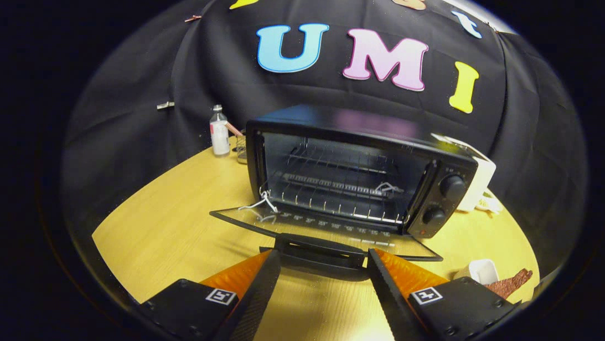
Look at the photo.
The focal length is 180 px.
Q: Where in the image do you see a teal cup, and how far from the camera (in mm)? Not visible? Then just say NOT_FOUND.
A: NOT_FOUND
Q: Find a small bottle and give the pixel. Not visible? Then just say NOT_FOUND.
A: (219,132)
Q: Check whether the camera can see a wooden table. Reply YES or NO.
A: YES
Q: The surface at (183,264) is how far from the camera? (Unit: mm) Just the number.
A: 201
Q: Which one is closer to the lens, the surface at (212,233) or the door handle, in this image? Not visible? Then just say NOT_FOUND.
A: door handle
